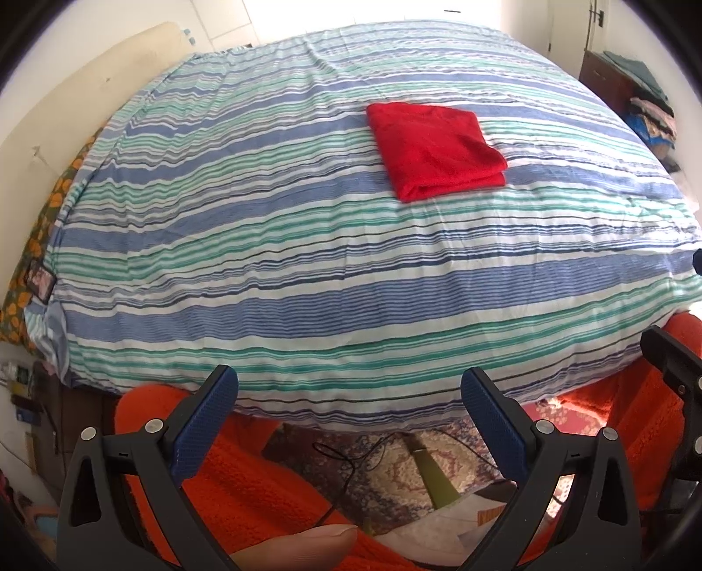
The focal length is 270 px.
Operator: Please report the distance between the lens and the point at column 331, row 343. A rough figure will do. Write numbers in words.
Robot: Twenty-nine centimetres.
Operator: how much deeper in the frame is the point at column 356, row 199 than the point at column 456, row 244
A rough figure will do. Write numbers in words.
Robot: Seven centimetres.
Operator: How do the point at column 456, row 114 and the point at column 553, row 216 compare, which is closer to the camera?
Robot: The point at column 553, row 216.
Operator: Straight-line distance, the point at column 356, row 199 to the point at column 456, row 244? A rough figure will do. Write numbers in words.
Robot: Sixteen centimetres.
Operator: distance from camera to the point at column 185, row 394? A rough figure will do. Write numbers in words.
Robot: Twenty-seven centimetres.
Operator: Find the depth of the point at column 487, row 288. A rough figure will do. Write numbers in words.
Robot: Twenty-eight centimetres.
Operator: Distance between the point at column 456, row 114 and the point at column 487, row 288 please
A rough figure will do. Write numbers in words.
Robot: Thirty-five centimetres.
